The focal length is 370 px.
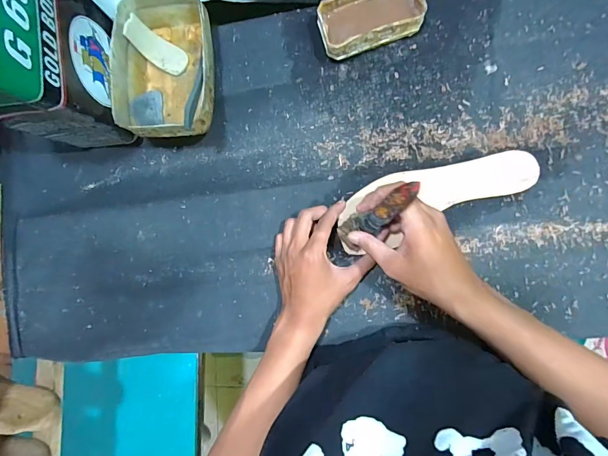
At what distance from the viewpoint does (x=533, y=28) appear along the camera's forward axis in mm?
475

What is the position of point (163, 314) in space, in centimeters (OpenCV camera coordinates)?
(-19.9, 12.1, 51.9)

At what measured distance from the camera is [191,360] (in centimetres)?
78.4

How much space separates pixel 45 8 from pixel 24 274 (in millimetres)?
381

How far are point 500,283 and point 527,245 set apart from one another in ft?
0.189

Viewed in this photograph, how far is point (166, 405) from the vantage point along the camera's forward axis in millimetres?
799

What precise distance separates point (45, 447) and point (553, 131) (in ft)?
2.742

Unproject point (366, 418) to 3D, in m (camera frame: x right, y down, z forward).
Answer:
(0.046, 0.140, 0.281)

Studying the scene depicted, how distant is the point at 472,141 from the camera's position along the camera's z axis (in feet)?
1.632

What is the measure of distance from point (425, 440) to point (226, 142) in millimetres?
435

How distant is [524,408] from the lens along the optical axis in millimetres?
290

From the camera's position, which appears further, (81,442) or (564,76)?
(81,442)

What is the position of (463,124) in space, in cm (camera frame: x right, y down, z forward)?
(21.1, -13.9, 50.3)

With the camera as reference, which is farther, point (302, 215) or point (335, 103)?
point (335, 103)

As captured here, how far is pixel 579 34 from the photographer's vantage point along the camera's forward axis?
47.3 cm

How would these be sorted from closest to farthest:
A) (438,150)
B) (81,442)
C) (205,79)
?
(205,79) → (438,150) → (81,442)

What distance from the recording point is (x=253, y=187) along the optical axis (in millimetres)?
521

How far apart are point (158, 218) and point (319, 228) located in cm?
24.2

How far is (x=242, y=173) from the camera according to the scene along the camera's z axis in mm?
536

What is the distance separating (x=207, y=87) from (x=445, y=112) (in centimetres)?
31.5

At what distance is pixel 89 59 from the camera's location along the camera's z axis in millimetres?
423

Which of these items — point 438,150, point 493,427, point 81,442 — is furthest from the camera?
point 81,442

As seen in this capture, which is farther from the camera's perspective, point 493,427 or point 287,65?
point 287,65
